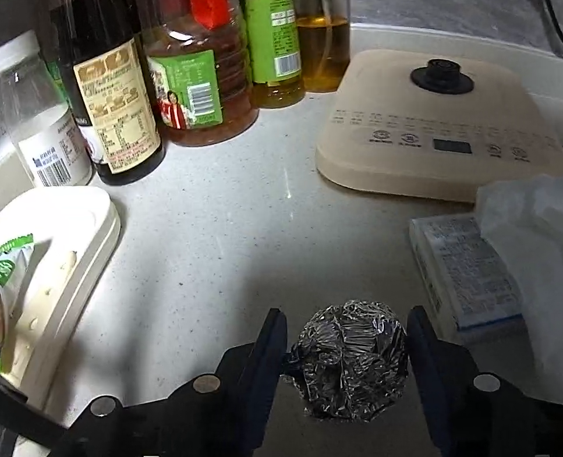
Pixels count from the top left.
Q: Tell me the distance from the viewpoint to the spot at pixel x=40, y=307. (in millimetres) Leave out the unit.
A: 160
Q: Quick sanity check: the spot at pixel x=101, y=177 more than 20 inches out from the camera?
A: Nope.
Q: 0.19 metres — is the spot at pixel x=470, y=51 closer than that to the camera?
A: Nope.
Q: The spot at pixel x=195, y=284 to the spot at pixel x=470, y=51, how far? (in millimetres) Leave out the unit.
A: 345
